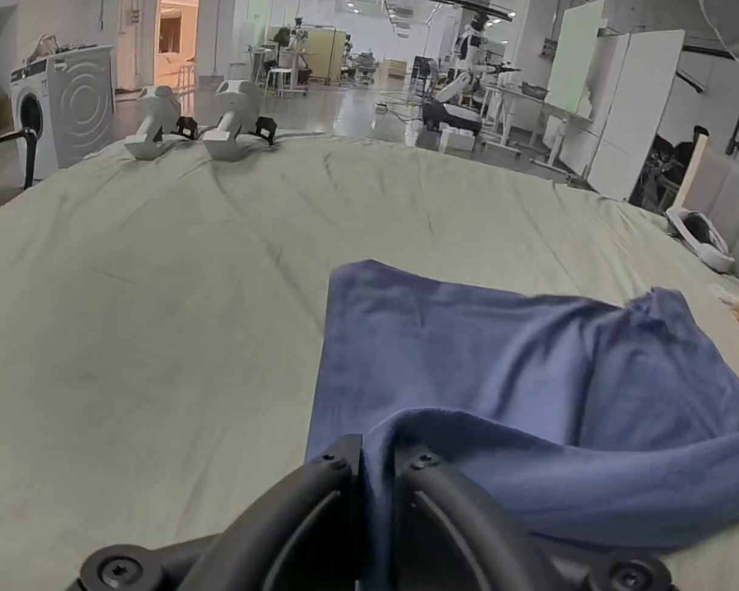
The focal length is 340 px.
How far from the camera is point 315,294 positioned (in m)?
0.357

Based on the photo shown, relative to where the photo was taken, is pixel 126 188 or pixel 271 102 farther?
pixel 271 102

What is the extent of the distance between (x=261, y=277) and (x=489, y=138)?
4294mm

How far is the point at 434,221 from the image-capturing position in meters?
0.550

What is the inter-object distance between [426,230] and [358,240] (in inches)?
4.73

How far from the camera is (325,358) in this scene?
0.283m

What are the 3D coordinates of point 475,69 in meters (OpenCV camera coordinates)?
(1.169, -2.528, 3.196)

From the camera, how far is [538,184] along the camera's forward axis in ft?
2.886

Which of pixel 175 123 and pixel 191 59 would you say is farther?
pixel 191 59

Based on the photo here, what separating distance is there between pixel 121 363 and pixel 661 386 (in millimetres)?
574

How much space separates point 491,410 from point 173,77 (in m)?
7.664

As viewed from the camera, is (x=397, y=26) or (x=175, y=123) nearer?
(x=175, y=123)

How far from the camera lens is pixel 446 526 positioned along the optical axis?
64 mm

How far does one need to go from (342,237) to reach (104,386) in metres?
0.336

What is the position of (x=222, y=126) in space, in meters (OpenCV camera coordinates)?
(-0.330, -0.376, 0.667)

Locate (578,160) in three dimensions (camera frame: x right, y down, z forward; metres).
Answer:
(2.396, -1.555, 3.278)

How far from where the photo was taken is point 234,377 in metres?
0.261

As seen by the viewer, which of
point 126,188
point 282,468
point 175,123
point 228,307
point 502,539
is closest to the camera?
point 502,539

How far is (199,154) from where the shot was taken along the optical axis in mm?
697

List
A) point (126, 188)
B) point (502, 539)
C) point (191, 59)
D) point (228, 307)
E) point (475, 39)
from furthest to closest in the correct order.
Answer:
point (191, 59)
point (475, 39)
point (126, 188)
point (228, 307)
point (502, 539)

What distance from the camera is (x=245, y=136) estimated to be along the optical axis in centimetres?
80.3

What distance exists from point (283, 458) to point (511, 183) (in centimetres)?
86.3

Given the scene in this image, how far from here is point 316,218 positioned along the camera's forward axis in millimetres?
493
